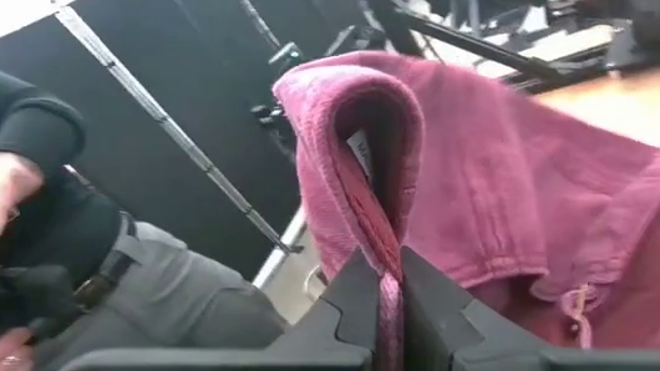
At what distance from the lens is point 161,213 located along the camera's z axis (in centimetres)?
211.0

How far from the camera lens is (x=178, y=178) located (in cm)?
219.9

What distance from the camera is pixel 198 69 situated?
7.787ft

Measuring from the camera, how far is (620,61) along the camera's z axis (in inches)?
23.57

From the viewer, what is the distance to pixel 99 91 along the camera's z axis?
6.454 ft

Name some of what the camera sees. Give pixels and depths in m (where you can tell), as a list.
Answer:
- maroon hat [370, 243]: 0.089 m
- person [16, 213]

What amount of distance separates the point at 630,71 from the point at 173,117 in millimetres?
2094

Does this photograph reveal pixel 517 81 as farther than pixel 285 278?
No

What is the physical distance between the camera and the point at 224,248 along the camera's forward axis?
7.776ft

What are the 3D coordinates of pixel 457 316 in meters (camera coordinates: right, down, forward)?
(0.021, 0.022, 0.065)

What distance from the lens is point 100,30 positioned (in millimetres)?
2027

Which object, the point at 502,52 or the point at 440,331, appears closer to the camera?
the point at 440,331

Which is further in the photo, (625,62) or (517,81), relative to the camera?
(517,81)

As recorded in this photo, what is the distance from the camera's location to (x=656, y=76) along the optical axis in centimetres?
56.1

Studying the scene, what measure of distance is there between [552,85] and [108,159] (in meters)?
1.93

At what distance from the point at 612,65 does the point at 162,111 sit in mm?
2024

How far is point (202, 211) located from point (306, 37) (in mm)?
1536

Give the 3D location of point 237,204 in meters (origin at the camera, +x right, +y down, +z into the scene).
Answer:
(-0.556, 0.117, 2.436)
